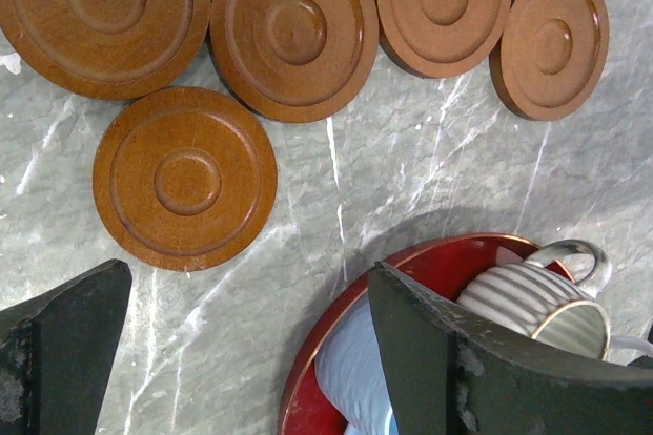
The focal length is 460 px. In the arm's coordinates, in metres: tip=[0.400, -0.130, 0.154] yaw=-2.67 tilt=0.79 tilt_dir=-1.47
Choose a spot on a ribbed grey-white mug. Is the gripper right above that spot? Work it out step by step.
Ribbed grey-white mug: at (543, 306)
Spot straight below the gripper: (179, 210)
Gap right in the image ≈ 0.224 m
Gap up in the image ≈ -0.063 m
Image right, in the arm's axes = (cos(yaw), sin(yaw)) = (cos(-2.67), sin(-2.67)) = (-0.891, -0.454)
Image up, in the arm's axes = (-sin(yaw), cos(yaw)) = (0.454, -0.891)
Move = gap right * image right + gap up * image up = 0.224 * (-0.891, -0.454) + (-0.063) * (0.454, -0.891) = (-0.228, -0.046) m
Goal = tip + move = (0.400, -0.130) + (-0.228, -0.046) = (0.172, -0.176) m
Length of the move = sqrt((-0.228)^2 + (-0.046)^2) = 0.233 m
Lined up (within 0.02 m)? 0.233 >= 0.02, so no
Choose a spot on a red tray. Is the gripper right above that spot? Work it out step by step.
Red tray: at (444, 262)
Spot straight below the gripper: (179, 210)
Gap right in the image ≈ 0.196 m
Gap up in the image ≈ -0.046 m
Image right, in the arm's axes = (cos(yaw), sin(yaw)) = (cos(-2.67), sin(-2.67)) = (-0.891, -0.454)
Image up, in the arm's axes = (-sin(yaw), cos(yaw)) = (0.454, -0.891)
Move = gap right * image right + gap up * image up = 0.196 * (-0.891, -0.454) + (-0.046) * (0.454, -0.891) = (-0.196, -0.048) m
Goal = tip + move = (0.400, -0.130) + (-0.196, -0.048) = (0.204, -0.178) m
Length of the move = sqrt((-0.196)^2 + (-0.048)^2) = 0.202 m
Lined up (within 0.02 m)? 0.202 >= 0.02, so no
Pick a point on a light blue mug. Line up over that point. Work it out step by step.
Light blue mug: at (350, 379)
Spot straight below the gripper: (179, 210)
Gap right in the image ≈ 0.089 m
Gap up in the image ≈ -0.096 m
Image right, in the arm's axes = (cos(yaw), sin(yaw)) = (cos(-2.67), sin(-2.67)) = (-0.891, -0.454)
Image up, in the arm's axes = (-sin(yaw), cos(yaw)) = (0.454, -0.891)
Move = gap right * image right + gap up * image up = 0.089 * (-0.891, -0.454) + (-0.096) * (0.454, -0.891) = (-0.123, 0.045) m
Goal = tip + move = (0.400, -0.130) + (-0.123, 0.045) = (0.277, -0.085) m
Length of the move = sqrt((-0.123)^2 + 0.045^2) = 0.131 m
Lined up before the move (within 0.02 m)? 0.131 >= 0.02, so no
